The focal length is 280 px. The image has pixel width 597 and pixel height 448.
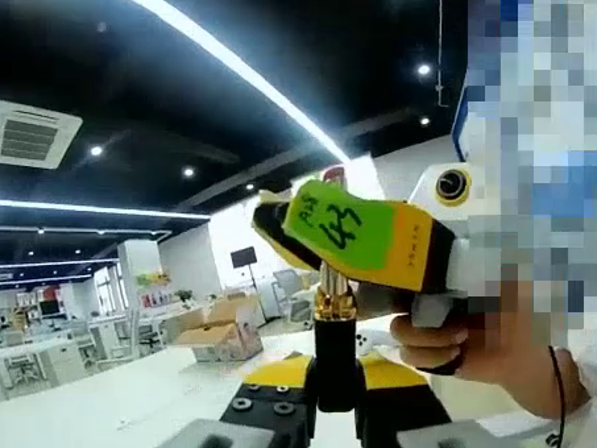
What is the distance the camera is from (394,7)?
1.849 m

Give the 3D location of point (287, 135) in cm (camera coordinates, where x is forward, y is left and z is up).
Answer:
(394.1, 17.5, 129.9)

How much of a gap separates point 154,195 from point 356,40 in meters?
4.026

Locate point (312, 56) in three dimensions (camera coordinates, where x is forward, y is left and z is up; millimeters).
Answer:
(2420, -98, 1679)

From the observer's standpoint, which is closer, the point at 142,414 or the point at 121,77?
the point at 142,414

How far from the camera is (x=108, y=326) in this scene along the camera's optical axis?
4202mm

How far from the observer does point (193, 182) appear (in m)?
4.557

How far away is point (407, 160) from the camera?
457.3 cm

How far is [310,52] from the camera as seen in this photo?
2.359m

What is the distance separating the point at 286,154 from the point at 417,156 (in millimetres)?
2290

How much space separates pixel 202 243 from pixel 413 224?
20.585 feet

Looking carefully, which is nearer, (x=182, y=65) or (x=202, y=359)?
(x=202, y=359)

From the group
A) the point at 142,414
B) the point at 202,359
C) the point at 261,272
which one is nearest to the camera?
the point at 142,414

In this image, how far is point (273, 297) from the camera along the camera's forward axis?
5.123 m

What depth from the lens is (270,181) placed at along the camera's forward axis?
537.5 centimetres

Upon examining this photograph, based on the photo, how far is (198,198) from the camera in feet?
16.644

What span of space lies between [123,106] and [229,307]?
2.534 m

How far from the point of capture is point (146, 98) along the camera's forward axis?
7.581 ft

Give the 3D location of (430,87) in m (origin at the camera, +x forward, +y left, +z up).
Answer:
(3.242, -1.793, 1.936)

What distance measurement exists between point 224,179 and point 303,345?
4.402 m

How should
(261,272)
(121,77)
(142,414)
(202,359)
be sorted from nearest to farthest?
(142,414), (202,359), (121,77), (261,272)

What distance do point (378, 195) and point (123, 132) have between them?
13.265 feet

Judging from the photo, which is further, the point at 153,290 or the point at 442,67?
the point at 153,290
